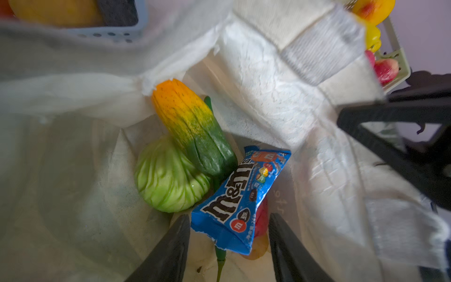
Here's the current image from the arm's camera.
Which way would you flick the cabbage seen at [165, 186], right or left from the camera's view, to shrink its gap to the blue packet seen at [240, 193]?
right
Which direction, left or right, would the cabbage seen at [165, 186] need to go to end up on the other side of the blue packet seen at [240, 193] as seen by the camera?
right
